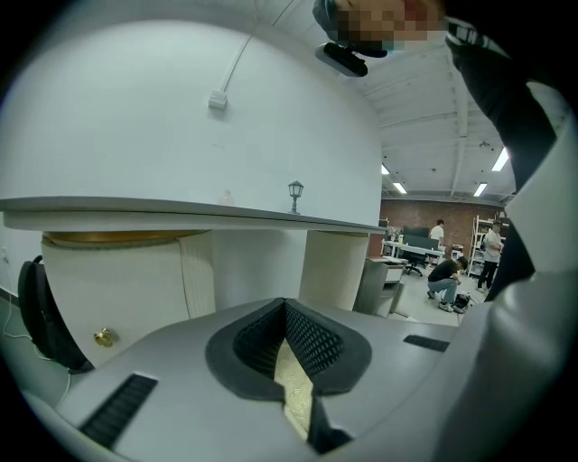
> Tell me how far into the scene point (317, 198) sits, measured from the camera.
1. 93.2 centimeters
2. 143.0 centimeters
1
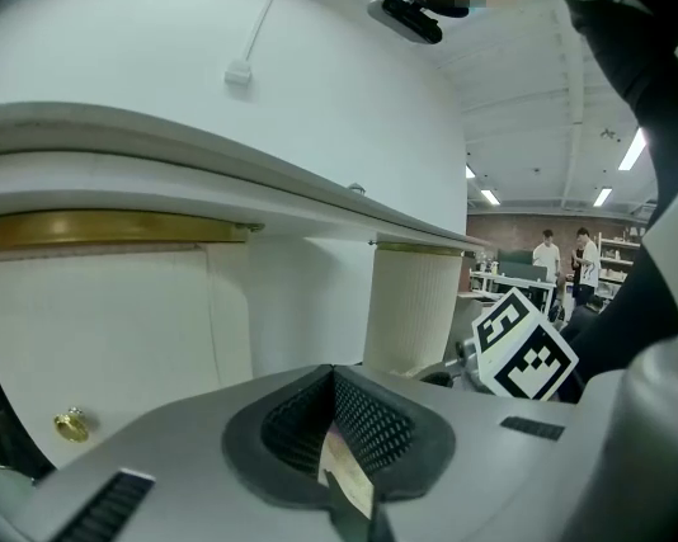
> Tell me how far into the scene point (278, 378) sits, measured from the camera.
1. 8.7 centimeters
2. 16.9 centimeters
1
